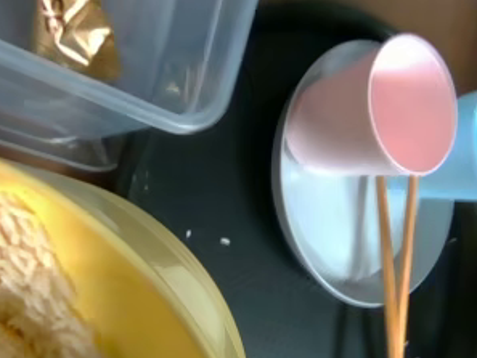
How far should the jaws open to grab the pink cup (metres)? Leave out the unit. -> 0.064
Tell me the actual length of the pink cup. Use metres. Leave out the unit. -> 0.095
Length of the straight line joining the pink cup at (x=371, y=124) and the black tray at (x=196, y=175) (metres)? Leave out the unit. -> 0.103
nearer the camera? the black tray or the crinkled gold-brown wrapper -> crinkled gold-brown wrapper
